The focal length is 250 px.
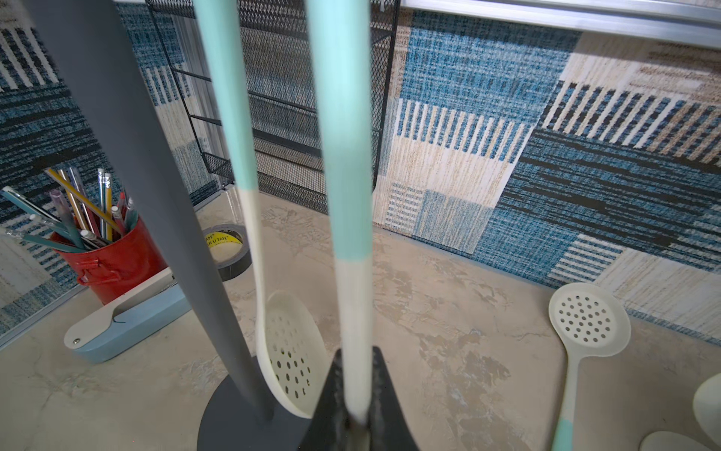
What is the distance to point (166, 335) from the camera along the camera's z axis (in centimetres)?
36.0

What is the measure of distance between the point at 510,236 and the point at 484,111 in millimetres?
231

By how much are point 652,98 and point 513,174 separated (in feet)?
0.557

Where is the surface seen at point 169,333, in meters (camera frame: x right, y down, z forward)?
(-0.268, 0.147, 0.362)

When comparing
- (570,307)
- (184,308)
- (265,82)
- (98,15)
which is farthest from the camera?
(265,82)

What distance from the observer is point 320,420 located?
0.212 ft

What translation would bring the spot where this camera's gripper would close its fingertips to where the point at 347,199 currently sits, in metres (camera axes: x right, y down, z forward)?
(-0.003, -0.055, -0.041)

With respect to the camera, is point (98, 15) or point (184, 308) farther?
point (184, 308)

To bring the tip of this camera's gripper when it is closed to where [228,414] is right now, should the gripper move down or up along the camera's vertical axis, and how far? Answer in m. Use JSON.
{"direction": "down", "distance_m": 0.158}

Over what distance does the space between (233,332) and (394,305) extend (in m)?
0.299

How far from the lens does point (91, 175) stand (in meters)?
0.428

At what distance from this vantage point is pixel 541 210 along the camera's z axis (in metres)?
0.445

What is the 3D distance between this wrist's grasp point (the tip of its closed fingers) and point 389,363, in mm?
298

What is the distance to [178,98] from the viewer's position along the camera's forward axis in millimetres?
526

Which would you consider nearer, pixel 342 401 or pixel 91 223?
pixel 342 401

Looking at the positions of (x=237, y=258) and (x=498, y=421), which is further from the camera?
(x=237, y=258)

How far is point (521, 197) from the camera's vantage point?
1.466ft

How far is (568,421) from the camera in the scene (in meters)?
0.318

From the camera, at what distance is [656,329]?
44.0 cm

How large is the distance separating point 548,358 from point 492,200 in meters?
0.249

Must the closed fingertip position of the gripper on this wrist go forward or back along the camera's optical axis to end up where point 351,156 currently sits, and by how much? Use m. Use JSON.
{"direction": "back", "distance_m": 0.045}

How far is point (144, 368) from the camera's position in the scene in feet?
1.077

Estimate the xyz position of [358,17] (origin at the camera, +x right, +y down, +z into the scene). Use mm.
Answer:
(0, -32, 43)

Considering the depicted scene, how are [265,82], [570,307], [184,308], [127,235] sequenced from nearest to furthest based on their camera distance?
[127,235] < [184,308] < [570,307] < [265,82]

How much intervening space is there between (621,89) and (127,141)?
50.5 centimetres

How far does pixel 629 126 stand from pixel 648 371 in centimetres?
34.3

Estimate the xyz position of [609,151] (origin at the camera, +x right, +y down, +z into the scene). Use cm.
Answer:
(36.7, -9.7, 36.6)
